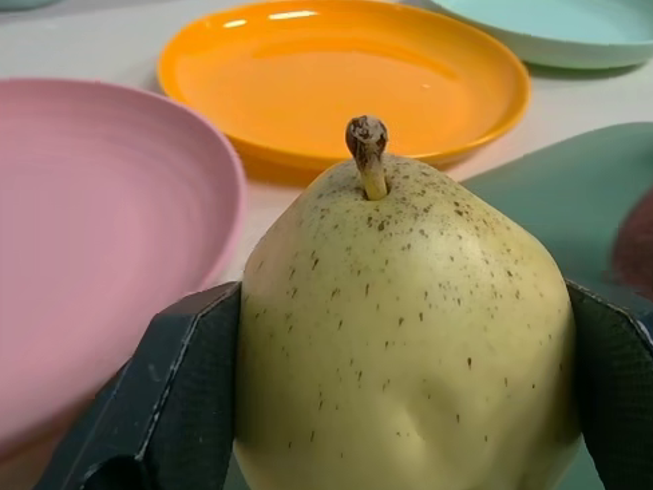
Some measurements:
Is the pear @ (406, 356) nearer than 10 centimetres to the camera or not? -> yes
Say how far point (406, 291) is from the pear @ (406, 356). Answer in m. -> around 0.01 metres
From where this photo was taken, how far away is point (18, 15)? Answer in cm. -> around 38 centimetres
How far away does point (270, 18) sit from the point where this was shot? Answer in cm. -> around 34 centimetres
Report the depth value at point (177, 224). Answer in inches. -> around 8 inches
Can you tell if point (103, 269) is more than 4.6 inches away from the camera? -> yes
